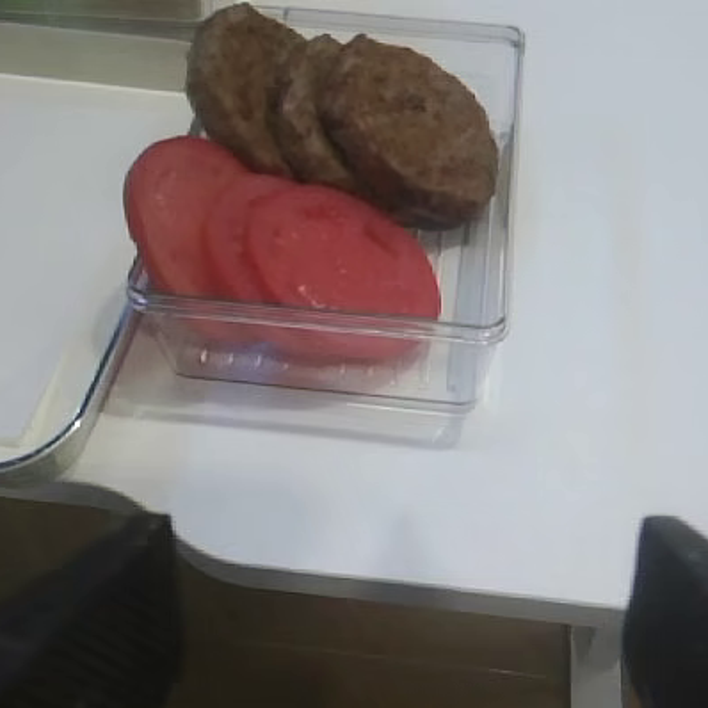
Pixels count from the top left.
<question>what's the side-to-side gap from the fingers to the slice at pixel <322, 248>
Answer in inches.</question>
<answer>1.2 left</answer>
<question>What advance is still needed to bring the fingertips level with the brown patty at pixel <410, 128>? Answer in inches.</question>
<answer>11.4</answer>
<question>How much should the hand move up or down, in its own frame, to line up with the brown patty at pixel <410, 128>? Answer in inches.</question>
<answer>1.5 up</answer>
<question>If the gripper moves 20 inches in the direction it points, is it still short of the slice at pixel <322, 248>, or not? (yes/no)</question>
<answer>No</answer>
